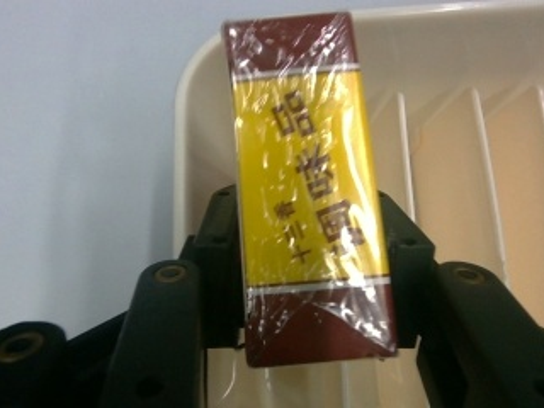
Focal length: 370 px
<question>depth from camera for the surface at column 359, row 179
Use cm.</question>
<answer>6</answer>
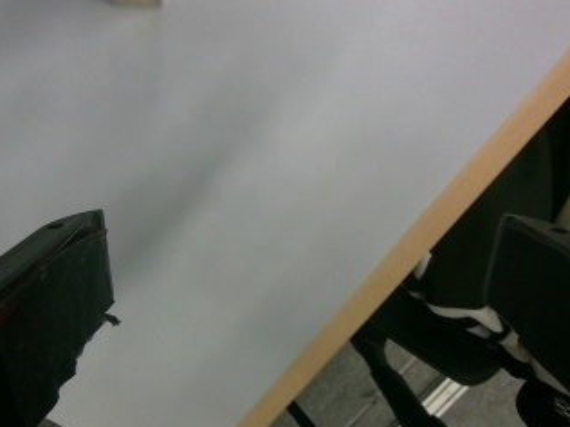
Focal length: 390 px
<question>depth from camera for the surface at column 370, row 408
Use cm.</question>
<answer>90</answer>
